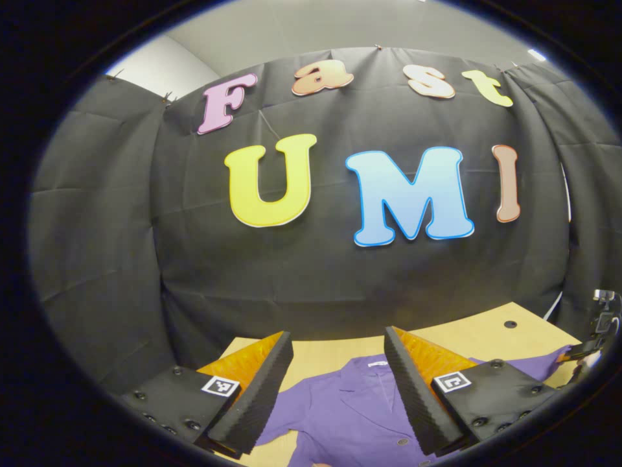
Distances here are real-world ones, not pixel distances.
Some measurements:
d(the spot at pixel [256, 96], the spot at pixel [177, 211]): 71.9 cm.
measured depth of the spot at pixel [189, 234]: 82.0 cm.
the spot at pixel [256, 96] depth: 77.4 cm.
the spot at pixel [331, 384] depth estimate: 40.9 cm.
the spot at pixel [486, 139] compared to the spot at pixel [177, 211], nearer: The spot at pixel [486, 139].
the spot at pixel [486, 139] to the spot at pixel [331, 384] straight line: 111.2 cm.
